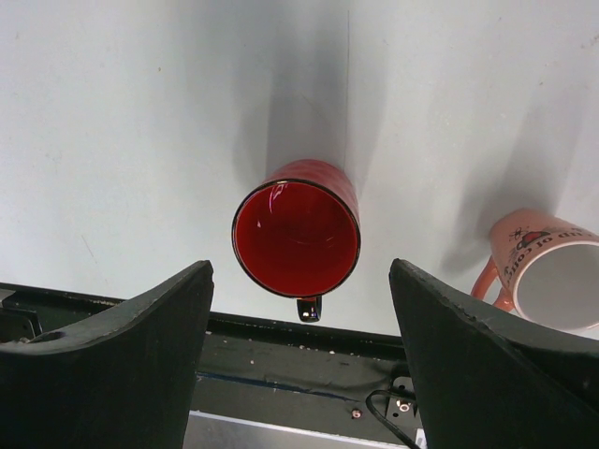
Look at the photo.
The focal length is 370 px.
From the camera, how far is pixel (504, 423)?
Close to 6.8 centimetres.
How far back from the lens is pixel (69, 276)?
39.6 centimetres from the camera.
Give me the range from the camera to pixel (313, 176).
Roughly 24.4 centimetres from the viewpoint.
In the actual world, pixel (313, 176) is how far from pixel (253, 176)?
It comes to 9.3 centimetres.
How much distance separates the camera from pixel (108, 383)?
Roughly 7.1 centimetres.
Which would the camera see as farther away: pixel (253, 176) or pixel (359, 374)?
Pixel (359, 374) lies farther out.
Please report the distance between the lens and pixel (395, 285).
Roughly 14.4 centimetres.
